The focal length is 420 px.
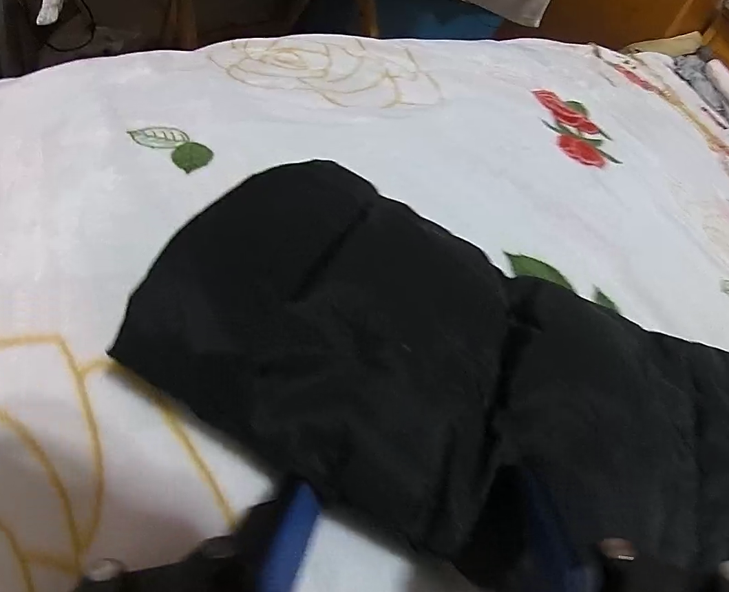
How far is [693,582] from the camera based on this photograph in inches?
1.88

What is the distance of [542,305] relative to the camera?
0.455 feet

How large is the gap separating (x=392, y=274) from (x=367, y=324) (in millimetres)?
19

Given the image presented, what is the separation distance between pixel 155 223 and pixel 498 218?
17.2cm

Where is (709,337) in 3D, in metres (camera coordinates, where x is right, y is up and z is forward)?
(0.232, -0.020, 0.216)

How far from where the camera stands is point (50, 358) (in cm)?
10.3

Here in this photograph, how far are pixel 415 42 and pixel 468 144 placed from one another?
7.82 inches

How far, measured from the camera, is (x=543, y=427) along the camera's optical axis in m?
0.109

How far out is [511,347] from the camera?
127 millimetres

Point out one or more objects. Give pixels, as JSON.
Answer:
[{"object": "flowered bedspread", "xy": [45, 189]}]

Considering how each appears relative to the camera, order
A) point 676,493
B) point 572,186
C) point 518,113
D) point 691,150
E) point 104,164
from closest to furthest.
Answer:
1. point 676,493
2. point 104,164
3. point 572,186
4. point 518,113
5. point 691,150

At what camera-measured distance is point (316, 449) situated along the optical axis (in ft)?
0.321

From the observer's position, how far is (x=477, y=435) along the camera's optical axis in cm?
10.6

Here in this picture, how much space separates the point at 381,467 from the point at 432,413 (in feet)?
0.067

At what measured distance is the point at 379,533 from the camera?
3.85 inches

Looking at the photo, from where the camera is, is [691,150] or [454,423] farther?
[691,150]

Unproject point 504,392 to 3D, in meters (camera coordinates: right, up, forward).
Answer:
(0.041, -0.028, 0.117)
